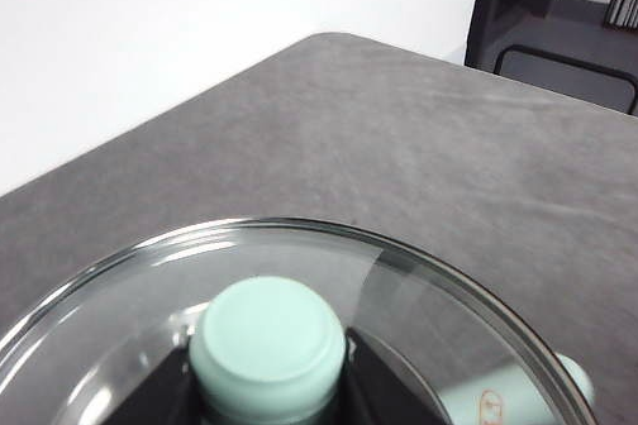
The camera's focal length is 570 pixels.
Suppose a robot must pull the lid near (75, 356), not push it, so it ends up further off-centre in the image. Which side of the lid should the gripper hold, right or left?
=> left
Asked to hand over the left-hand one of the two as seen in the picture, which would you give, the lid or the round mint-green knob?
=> the lid
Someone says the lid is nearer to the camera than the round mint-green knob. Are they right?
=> no
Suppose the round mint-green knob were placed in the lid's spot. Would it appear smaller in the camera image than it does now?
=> yes
